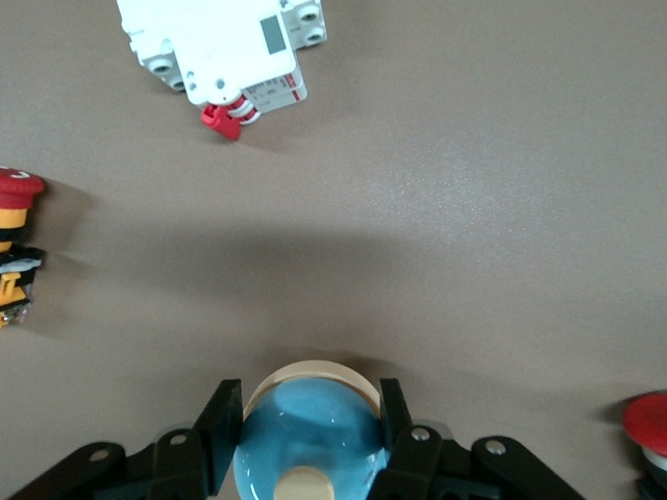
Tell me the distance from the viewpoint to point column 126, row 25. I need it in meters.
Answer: around 0.156 metres
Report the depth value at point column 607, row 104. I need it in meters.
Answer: around 0.178 metres
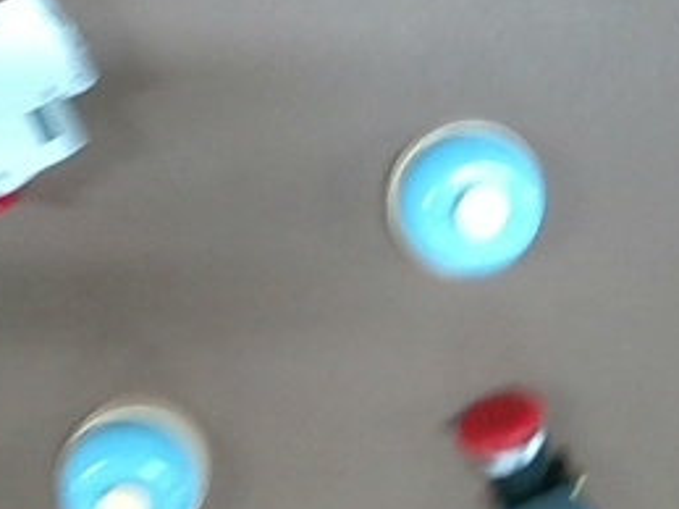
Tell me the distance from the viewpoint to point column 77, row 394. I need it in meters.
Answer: around 0.451 metres
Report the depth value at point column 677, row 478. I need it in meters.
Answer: around 0.477 metres
